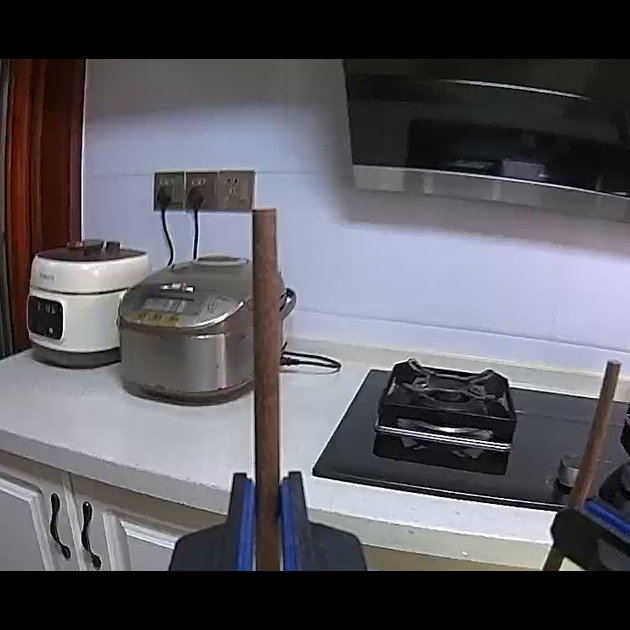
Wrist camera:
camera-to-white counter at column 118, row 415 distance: 0.79 m
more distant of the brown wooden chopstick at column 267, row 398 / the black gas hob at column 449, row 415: the black gas hob
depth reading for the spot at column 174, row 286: 0.86 m
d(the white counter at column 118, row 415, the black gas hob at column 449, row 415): 0.52 m
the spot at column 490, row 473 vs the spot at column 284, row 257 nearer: the spot at column 490, row 473
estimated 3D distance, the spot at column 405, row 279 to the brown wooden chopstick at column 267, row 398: 1.01 m
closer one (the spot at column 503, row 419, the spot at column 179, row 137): the spot at column 503, row 419
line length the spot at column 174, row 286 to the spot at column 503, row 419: 0.57 m
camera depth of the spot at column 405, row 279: 1.10 m
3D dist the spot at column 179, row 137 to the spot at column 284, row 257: 0.39 m
